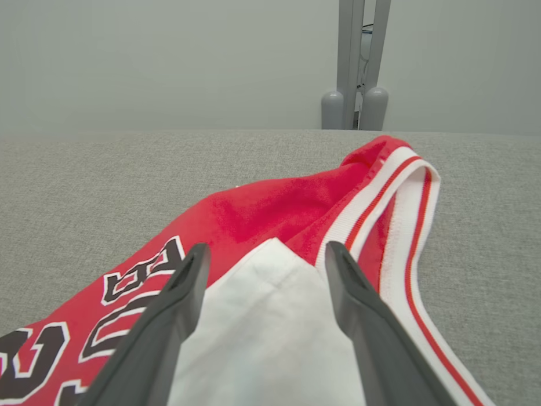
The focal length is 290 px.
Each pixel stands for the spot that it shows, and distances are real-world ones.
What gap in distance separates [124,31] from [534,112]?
27.94 inches

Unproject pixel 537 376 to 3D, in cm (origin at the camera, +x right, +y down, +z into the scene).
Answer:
(11.3, 7.3, 11.3)

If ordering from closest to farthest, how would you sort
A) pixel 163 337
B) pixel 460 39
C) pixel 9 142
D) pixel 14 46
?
pixel 163 337 < pixel 9 142 < pixel 460 39 < pixel 14 46

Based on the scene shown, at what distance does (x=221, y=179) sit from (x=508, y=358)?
0.197 m

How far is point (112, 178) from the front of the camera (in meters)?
0.251

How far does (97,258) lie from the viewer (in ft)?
0.634

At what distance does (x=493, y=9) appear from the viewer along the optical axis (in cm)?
38.1

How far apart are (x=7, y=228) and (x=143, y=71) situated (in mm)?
451

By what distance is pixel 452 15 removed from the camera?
1.317 feet

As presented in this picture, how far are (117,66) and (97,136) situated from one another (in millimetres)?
370

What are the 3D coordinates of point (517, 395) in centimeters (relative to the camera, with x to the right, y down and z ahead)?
(10.2, 7.9, 11.0)

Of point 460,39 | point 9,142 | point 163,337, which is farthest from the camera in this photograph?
point 460,39

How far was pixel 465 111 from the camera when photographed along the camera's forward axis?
500 millimetres

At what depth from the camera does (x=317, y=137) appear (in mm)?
243

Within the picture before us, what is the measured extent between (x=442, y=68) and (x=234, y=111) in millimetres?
372

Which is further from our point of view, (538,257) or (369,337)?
(538,257)

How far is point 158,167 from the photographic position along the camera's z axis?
24.9 centimetres

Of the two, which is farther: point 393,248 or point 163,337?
point 393,248

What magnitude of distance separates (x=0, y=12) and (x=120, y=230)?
669 mm

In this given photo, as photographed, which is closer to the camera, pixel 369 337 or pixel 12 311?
pixel 369 337

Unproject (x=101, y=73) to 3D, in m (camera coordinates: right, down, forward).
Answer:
(-0.362, -0.276, 0.615)

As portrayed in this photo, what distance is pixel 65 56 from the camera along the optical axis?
1.964 feet

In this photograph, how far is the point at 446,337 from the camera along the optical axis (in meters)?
0.129
